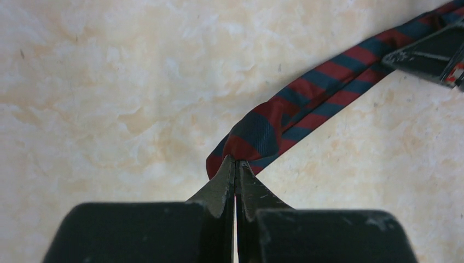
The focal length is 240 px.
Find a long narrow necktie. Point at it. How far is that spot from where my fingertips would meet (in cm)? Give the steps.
Where the fingertips would meet: pixel (235, 162), depth ~ 14.9 cm
Long narrow necktie: pixel (324, 80), depth ~ 31.0 cm
Forward = object depth - fingertip depth = 31.0 - 14.9 = 16.1 cm
Right of the fingertips ~ 11.7 cm
Down from the fingertips ~ -8.6 cm
Distance = sqrt(forward**2 + right**2 + down**2) = sqrt(16.1**2 + 11.7**2 + (-8.6)**2) = 21.7 cm
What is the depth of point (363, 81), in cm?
32.5
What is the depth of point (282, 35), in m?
0.305
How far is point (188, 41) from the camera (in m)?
0.282
